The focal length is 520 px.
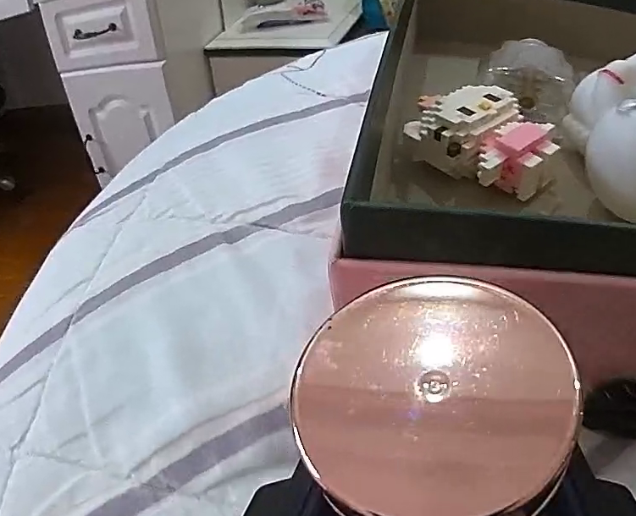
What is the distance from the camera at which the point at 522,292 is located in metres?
0.10

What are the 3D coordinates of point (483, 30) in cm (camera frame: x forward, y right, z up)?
(27.4, 8.9, 13.6)

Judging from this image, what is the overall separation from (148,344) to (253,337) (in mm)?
33

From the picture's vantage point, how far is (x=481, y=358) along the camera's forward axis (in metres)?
0.08

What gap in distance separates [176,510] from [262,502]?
4.1 centimetres

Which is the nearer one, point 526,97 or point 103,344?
point 103,344

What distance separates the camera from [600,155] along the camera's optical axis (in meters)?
0.15

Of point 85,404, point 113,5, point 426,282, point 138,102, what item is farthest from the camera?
point 138,102

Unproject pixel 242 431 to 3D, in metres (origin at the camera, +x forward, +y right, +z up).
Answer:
(0.129, -0.021, -0.044)

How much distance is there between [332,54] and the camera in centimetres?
29.1

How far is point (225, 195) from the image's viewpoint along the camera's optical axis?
20.0cm

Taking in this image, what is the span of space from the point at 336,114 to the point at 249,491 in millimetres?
174

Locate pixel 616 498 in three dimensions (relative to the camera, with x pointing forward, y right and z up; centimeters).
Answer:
(7.4, 5.1, -4.3)

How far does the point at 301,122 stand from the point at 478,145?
0.09m

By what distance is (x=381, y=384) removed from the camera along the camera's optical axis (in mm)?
84

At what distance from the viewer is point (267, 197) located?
196 millimetres

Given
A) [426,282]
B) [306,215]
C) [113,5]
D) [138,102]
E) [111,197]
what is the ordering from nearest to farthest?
[426,282] → [306,215] → [111,197] → [113,5] → [138,102]

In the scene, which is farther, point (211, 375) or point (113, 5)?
point (113, 5)

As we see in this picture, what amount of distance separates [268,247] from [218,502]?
0.287 feet

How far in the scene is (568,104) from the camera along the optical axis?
202mm

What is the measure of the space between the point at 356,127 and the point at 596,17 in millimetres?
166

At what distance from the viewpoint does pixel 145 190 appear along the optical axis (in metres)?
0.21

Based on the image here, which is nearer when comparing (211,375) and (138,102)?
(211,375)
